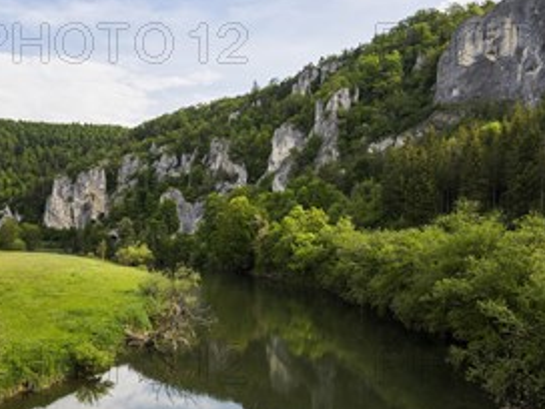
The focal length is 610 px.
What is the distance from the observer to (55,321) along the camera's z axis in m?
35.2

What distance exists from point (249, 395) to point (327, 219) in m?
50.4

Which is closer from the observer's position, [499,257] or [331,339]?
[499,257]

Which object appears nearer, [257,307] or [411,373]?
[411,373]

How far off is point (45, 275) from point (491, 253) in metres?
35.4

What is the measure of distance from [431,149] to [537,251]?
45128 millimetres

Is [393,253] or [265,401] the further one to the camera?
[393,253]

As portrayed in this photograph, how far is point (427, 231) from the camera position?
45.7 m

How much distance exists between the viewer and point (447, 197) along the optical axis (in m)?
68.7

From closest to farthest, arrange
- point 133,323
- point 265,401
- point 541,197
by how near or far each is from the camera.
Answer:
point 265,401 < point 133,323 < point 541,197

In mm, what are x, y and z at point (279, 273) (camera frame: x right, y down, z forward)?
(602, 8949, 78246)

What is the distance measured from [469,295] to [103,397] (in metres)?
18.8

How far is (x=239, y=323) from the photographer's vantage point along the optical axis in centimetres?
4925

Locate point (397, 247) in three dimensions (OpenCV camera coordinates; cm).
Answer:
(903, 338, 4754)

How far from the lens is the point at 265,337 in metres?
44.4

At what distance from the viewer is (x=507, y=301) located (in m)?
31.3

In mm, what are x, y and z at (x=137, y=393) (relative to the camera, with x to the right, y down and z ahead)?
(-6823, 9583, 29422)

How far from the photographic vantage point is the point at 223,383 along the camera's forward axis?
3233cm

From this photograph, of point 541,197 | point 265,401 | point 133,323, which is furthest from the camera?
point 541,197

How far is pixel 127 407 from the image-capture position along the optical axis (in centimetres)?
2714

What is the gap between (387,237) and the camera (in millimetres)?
54208

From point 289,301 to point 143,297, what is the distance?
18362 mm

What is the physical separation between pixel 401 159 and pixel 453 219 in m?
30.4
